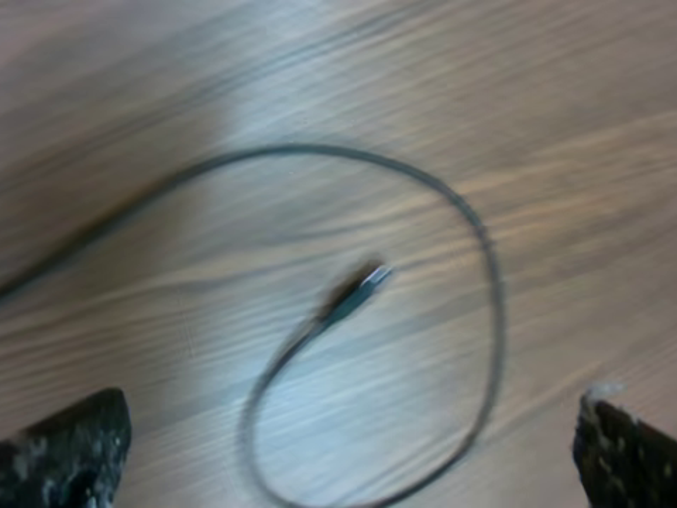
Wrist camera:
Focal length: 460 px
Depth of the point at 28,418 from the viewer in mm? 232 mm.
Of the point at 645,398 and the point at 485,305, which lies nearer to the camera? The point at 485,305.
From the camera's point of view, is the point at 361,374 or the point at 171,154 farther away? The point at 361,374.
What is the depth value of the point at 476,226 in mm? 268 mm.
